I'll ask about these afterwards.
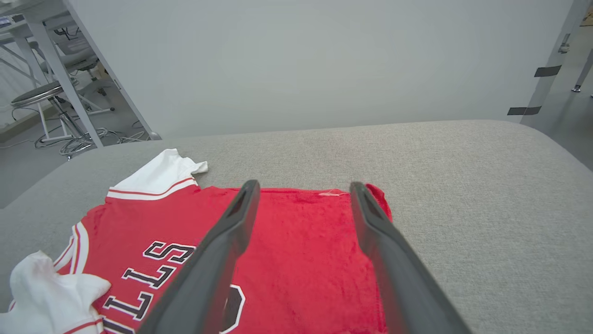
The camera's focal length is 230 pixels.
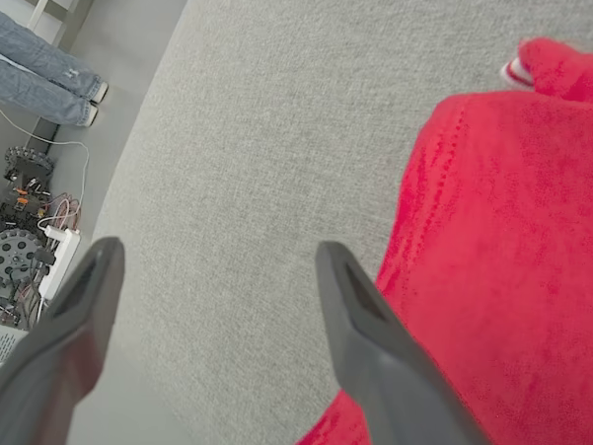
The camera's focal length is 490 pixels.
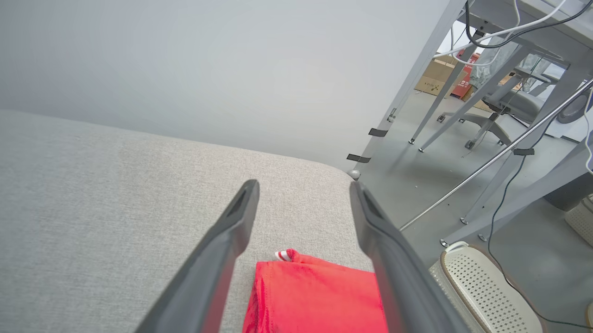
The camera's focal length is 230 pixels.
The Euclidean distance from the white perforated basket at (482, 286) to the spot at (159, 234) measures 87.4cm.
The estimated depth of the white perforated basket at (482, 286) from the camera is 66.0cm.
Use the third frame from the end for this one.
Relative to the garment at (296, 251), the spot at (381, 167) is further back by 8.4cm.
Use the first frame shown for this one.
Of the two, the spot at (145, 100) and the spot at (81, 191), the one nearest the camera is the spot at (81, 191).
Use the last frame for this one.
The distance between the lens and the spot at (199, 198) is 31.0cm.
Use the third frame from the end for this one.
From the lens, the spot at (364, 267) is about 22.3cm away.
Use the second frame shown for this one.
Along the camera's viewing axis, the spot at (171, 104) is 40.9cm out.
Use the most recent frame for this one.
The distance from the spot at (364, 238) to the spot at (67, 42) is 70.8cm.
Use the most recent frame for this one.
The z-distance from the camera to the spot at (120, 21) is 43.9cm.
